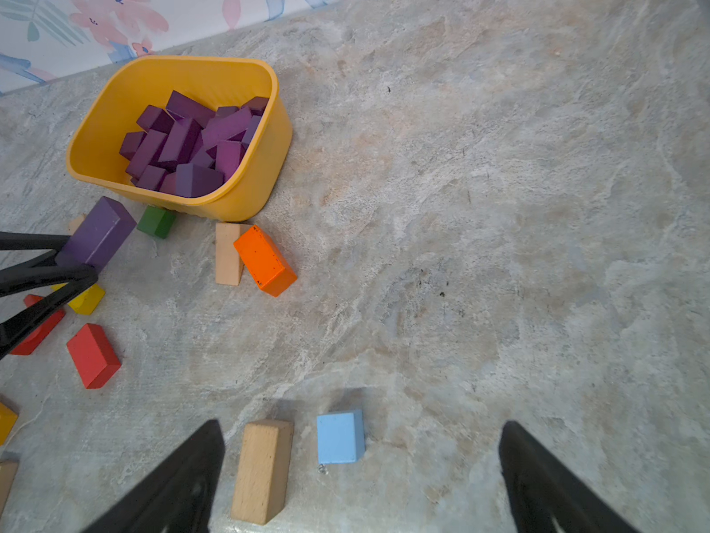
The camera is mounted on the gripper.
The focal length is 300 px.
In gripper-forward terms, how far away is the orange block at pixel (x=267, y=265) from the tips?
The orange block at pixel (x=267, y=265): 8.0 inches.

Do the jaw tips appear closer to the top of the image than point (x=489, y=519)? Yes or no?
Yes.

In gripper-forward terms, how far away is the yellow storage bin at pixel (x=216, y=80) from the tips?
The yellow storage bin at pixel (x=216, y=80): 14.1 inches.

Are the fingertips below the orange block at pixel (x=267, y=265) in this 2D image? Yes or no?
Yes.

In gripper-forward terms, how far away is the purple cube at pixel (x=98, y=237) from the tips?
The purple cube at pixel (x=98, y=237): 6.5 inches.

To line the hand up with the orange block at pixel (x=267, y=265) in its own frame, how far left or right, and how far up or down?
Shift 4.0 inches left and 1.8 inches down.

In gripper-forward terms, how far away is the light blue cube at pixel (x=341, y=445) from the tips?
The light blue cube at pixel (x=341, y=445): 3.6 inches.

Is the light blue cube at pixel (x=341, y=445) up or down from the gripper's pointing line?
You'd move down.

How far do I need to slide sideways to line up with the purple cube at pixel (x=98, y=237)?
Around 8.8 inches left.

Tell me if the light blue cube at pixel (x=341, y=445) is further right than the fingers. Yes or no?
no

